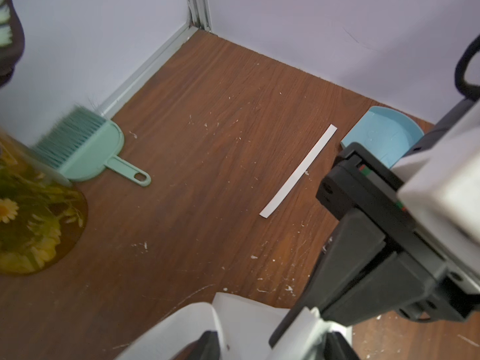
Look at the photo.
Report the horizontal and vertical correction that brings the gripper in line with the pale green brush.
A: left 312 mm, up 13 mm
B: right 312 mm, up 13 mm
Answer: A
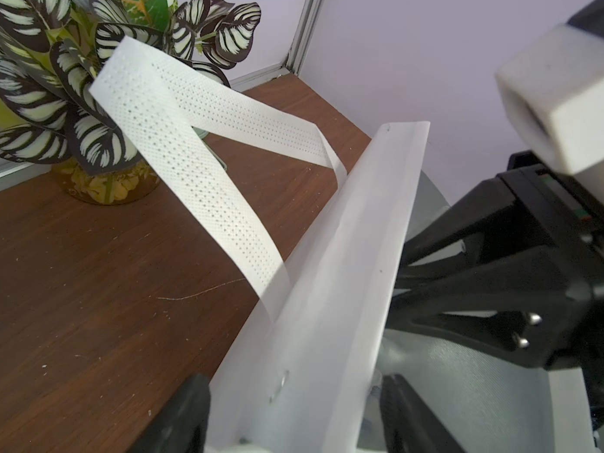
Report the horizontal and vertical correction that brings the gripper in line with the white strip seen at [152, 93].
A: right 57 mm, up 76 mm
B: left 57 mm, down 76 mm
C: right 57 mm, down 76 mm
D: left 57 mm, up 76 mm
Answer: D
